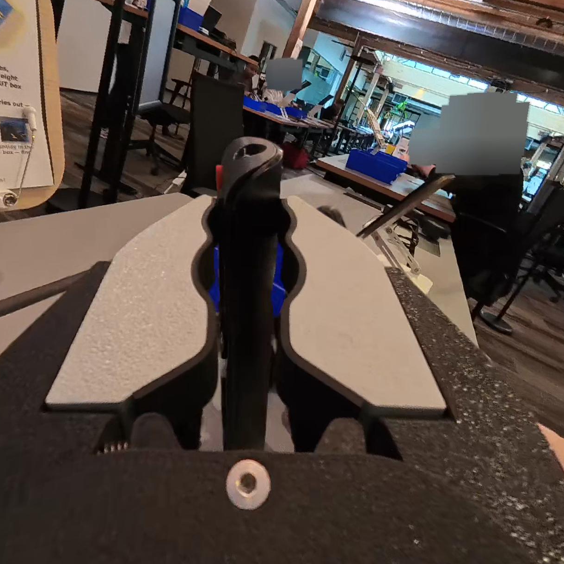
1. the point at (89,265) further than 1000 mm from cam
No.
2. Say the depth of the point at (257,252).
13.0 cm.
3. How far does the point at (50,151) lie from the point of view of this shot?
34.5 cm.
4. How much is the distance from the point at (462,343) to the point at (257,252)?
7.0 cm.
